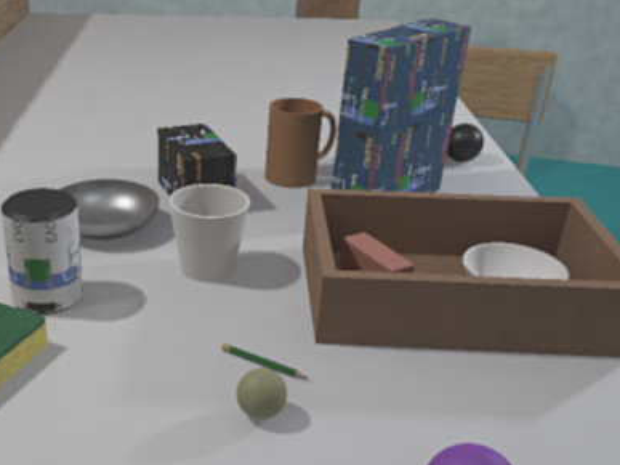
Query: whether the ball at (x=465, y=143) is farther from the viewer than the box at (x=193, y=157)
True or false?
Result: true
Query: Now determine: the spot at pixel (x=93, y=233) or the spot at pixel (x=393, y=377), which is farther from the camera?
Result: the spot at pixel (x=93, y=233)
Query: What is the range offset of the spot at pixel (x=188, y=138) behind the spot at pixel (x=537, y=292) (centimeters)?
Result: 26.3cm
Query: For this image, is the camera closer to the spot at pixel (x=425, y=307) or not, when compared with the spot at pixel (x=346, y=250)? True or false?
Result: true
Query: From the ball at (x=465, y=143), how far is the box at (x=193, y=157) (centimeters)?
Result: 43.1cm
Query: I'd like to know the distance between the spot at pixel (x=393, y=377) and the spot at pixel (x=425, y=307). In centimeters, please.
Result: 7.4cm
